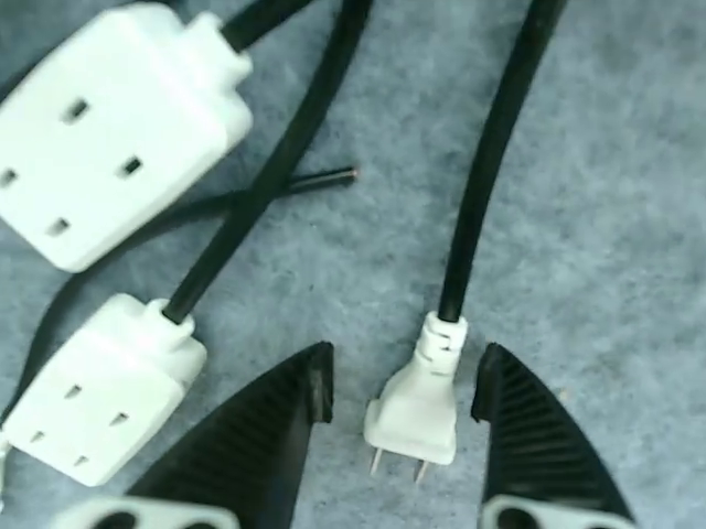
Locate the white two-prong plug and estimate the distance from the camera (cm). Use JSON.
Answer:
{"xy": [413, 412], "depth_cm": 12.4}

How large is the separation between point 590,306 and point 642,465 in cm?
5.7

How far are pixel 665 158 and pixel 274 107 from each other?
82 millimetres

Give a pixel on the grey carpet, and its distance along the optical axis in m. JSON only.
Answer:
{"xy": [618, 166], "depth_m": 0.105}

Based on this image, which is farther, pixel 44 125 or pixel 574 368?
pixel 574 368

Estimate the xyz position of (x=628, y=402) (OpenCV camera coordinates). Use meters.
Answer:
(0.069, 0.036, 0.131)

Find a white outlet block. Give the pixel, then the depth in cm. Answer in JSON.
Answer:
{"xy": [100, 391], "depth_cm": 11.6}

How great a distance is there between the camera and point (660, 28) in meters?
0.09

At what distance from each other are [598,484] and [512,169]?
6.2 cm

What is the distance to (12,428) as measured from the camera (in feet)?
0.41

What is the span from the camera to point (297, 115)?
0.332 ft

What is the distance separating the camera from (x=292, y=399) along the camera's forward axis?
0.10 m

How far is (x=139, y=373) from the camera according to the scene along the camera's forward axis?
0.11m

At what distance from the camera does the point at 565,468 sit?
85mm

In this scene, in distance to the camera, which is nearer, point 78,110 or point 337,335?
point 78,110

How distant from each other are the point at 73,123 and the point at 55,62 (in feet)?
0.03

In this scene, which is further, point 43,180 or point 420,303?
point 420,303

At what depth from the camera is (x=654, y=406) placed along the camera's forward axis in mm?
131

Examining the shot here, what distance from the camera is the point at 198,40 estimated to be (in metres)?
0.08

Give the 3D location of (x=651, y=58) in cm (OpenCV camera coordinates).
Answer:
(5.5, -4.0, 9.6)
